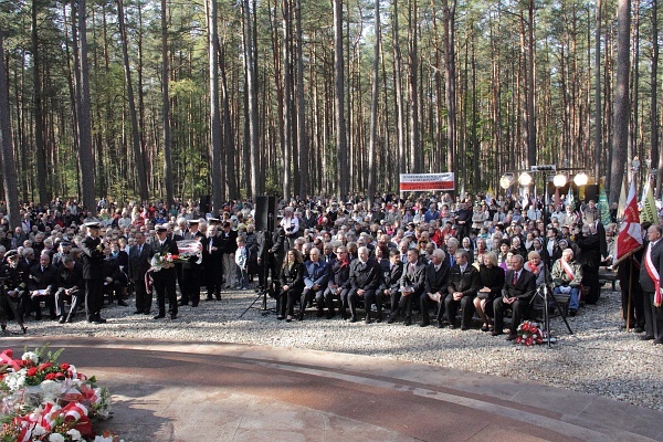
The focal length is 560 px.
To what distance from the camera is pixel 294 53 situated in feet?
107

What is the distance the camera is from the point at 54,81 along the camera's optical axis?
3703cm

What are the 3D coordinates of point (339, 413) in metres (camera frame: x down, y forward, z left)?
(1.93, 5.59, -0.08)

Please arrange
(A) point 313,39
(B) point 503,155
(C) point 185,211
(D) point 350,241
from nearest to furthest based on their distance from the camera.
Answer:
(D) point 350,241, (C) point 185,211, (A) point 313,39, (B) point 503,155

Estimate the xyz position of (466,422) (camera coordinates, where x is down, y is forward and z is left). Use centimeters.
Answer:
(195, 540, -131)

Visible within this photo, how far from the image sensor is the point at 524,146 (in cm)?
4350

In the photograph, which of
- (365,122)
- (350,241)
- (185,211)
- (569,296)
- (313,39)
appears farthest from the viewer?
(365,122)

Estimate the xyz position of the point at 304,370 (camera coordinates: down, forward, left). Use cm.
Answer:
(194, 726, 35)

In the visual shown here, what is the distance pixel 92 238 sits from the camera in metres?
10.6

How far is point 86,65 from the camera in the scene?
20.5 meters

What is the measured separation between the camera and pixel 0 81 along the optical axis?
16703 mm

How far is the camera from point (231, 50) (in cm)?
3581

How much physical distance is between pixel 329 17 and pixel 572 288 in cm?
2686

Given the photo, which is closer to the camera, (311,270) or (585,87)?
(311,270)

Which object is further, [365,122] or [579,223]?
[365,122]

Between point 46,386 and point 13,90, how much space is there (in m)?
44.6

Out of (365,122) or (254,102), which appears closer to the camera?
(254,102)

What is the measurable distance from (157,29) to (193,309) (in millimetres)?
25846

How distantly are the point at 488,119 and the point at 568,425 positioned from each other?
4333 cm

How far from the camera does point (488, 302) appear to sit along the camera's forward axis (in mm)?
9188

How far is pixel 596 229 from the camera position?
12.5 metres

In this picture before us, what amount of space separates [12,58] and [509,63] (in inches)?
1371

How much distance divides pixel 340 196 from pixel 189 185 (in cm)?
1974
